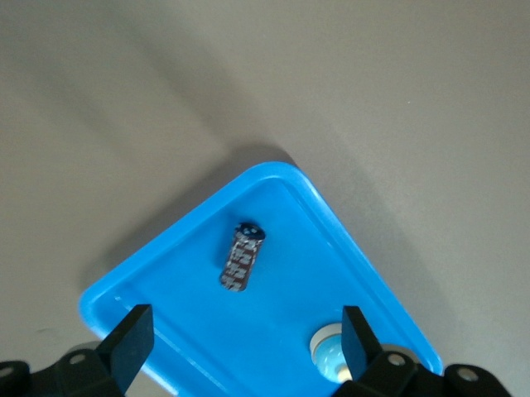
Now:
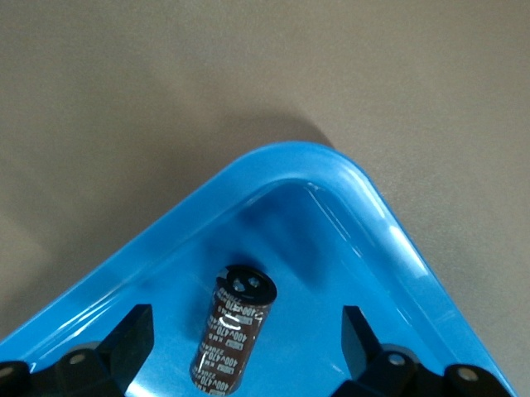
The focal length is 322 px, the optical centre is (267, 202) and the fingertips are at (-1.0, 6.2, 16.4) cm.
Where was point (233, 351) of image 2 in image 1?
[244, 265]
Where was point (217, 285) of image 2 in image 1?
[235, 231]
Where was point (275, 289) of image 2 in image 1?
[265, 234]
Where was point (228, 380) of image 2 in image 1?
[241, 282]
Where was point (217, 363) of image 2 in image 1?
[235, 272]
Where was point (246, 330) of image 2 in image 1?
[251, 253]
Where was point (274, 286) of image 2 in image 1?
[265, 232]
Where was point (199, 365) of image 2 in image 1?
[225, 274]
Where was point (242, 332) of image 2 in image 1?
[249, 254]
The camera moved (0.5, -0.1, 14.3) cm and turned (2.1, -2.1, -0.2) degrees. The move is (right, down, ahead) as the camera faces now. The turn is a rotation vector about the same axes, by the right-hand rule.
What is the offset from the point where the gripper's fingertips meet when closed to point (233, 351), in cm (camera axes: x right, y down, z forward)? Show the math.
In image 1: (244, 265)
Lens distortion: small
Without the rotation = (244, 265) rotated by (-2.1, 2.1, 0.2) degrees = (255, 277)
Disparity in y = 277 − 351 = -74 px
Pixels from centre = 277 − 202 = 75 px
Depth = (focal length × move down − pixels from centre × move ahead) ÷ disparity = (322 × (-0.1) − 75 × 14.3) ÷ (-74) = (-32.2 − 1072.5) ÷ (-74) = -1104.7 ÷ (-74) = 14.9 cm
Right of the camera = (x − centre x) × depth ÷ focal length = (233 − 267) × 14.9 ÷ 322 = -1.6 cm
Down from the camera = (y − centre y) × depth ÷ focal length = (351 − 202) × 14.9 ÷ 322 = 6.9 cm
Offset = (right, down, depth) − fingertips = (-1.6, 6.9, 14.9) − (-1.0, 6.2, 16.4) = (-0.6, 0.7, -1.5) cm
Is that point where the fingertips would close? yes
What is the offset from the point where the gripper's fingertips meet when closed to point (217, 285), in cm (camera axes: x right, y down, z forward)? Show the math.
In image 1: (235, 231)
Lens distortion: small
Without the rotation = (235, 231) rotated by (-2.1, 2.1, 0.2) degrees = (247, 243)
Disparity in y = 243 − 285 = -42 px
Pixels from centre = 243 − 202 = 41 px
Depth = (focal length × move down − pixels from centre × move ahead) ÷ disparity = (322 × (-0.1) − 41 × 14.3) ÷ (-42) = (-32.2 − 586.3) ÷ (-42) = -618.5 ÷ (-42) = 14.7 cm
Right of the camera = (x − centre x) × depth ÷ focal length = (217 − 267) × 14.7 ÷ 322 = -2.3 cm
Down from the camera = (y − centre y) × depth ÷ focal length = (285 − 202) × 14.7 ÷ 322 = 3.8 cm
Offset = (right, down, depth) − fingertips = (-2.3, 3.8, 14.7) − (-1.0, 6.2, 16.4) = (-1.3, -2.4, -1.7) cm
Is that point where the fingertips would close? no
